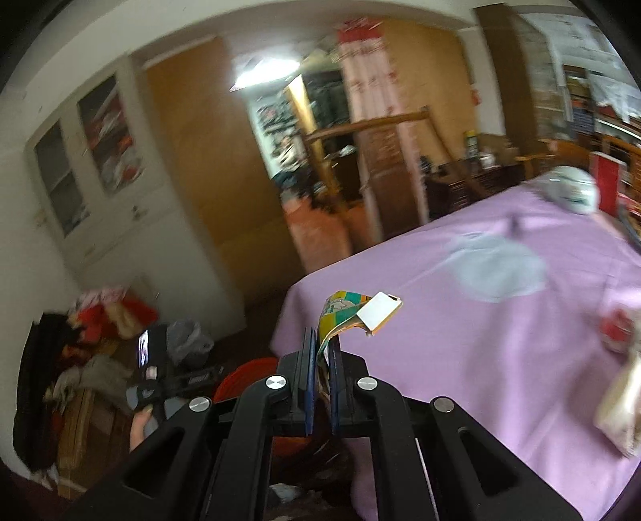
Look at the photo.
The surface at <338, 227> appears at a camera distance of 273.0cm.
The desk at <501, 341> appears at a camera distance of 20.2cm.
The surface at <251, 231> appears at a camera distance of 158.5cm.
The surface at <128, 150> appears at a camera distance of 78.4cm.
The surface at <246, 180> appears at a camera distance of 143.2cm.
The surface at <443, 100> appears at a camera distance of 156.5cm.
